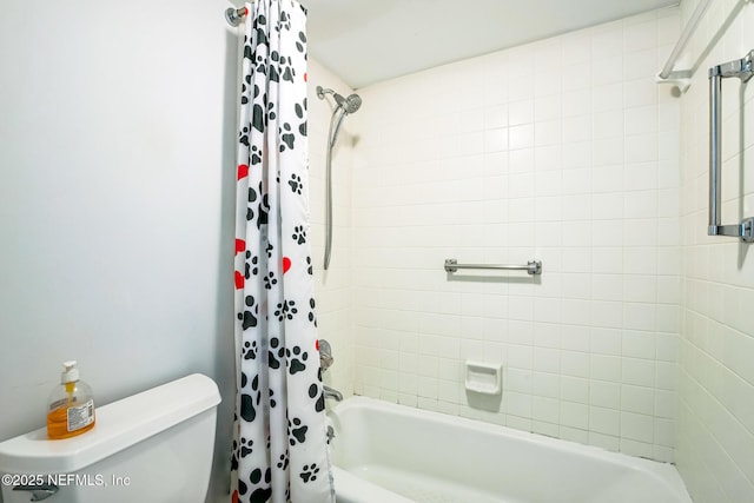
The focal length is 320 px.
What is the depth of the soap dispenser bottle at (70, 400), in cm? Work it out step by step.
Endpoints: (71, 360), (70, 437)
Physical size ≈ 17.0 cm
Apparent size = √((71 - 70)² + (437 - 360)²) = 77 px
Depth = focal length · physical size / apparent size = 320 · 17.0 / 77 = 70.6 cm
